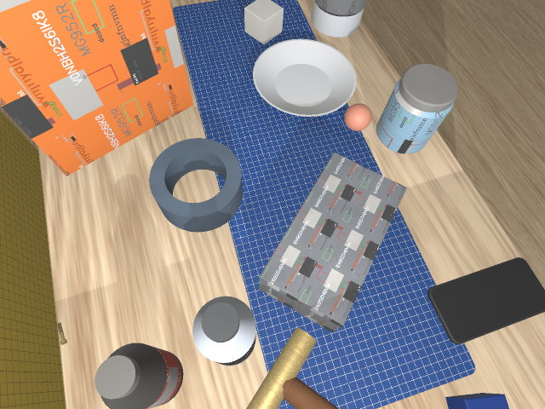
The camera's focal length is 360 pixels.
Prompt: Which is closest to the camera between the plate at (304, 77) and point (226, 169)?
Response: point (226, 169)

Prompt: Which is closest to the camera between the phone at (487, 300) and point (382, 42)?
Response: the phone at (487, 300)

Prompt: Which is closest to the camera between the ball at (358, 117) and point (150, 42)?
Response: point (150, 42)

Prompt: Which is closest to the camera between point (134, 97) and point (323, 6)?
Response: point (134, 97)

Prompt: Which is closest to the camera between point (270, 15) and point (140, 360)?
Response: point (140, 360)

